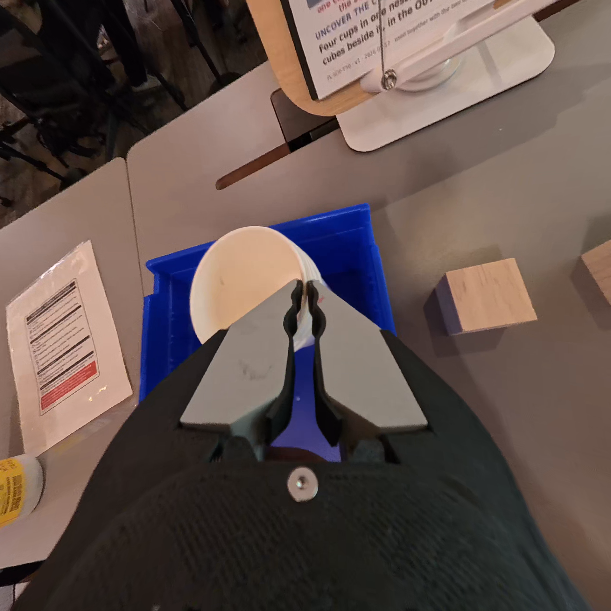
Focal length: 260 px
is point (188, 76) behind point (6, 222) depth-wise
No.
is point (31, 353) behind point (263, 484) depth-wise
Yes.
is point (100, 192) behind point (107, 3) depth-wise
No.
